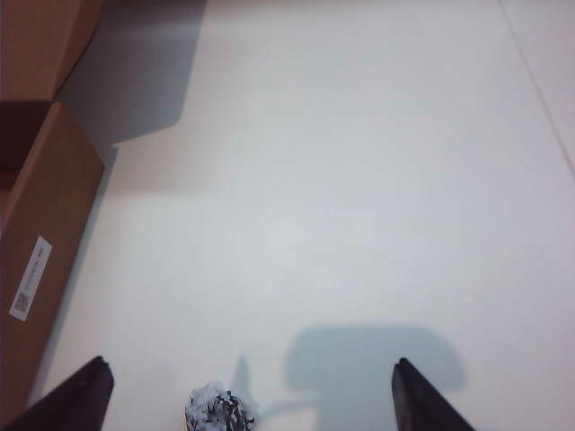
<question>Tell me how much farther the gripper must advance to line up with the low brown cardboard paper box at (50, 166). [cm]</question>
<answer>14.2 cm.</answer>
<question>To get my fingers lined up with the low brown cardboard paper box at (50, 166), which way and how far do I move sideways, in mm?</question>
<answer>Left 127 mm.</answer>
